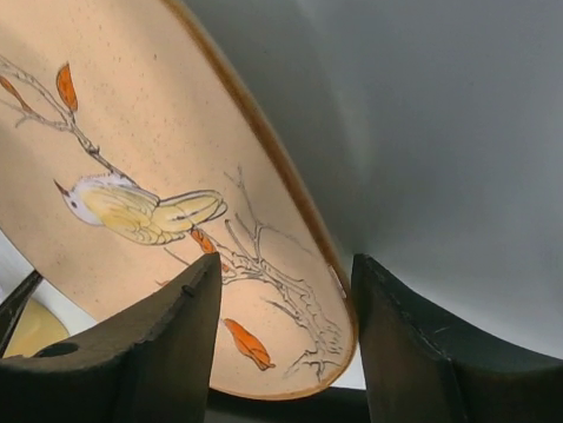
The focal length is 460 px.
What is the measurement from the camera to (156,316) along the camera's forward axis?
0.092 meters

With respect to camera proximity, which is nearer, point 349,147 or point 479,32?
point 479,32

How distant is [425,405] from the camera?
6.8cm

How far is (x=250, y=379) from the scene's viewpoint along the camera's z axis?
211mm

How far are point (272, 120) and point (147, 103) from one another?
0.039m

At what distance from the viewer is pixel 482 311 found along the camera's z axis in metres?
0.149

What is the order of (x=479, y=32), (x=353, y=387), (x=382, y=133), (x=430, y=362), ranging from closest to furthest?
(x=430, y=362) < (x=479, y=32) < (x=382, y=133) < (x=353, y=387)

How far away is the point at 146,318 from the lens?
91 mm

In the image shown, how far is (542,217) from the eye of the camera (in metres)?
0.117

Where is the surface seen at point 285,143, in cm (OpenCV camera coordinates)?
(0.1, -2.2, 14.5)

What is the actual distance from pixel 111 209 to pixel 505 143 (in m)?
0.158

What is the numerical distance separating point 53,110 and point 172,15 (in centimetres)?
8.7

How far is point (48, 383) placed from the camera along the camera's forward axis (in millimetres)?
47

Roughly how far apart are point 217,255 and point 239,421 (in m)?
0.230

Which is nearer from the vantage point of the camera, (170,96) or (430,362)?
(430,362)

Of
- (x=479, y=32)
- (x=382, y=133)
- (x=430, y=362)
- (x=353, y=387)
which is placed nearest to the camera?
(x=430, y=362)

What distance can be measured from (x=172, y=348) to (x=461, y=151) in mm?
84

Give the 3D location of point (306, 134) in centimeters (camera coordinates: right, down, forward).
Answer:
(0.8, -2.3, 13.9)

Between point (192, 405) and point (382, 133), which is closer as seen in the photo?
point (192, 405)

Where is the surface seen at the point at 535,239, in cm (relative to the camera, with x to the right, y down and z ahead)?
(6.8, 0.8, 12.2)

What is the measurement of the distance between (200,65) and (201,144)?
2.7cm

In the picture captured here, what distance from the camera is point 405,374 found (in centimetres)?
7.9

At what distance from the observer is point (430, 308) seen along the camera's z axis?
9.5 centimetres
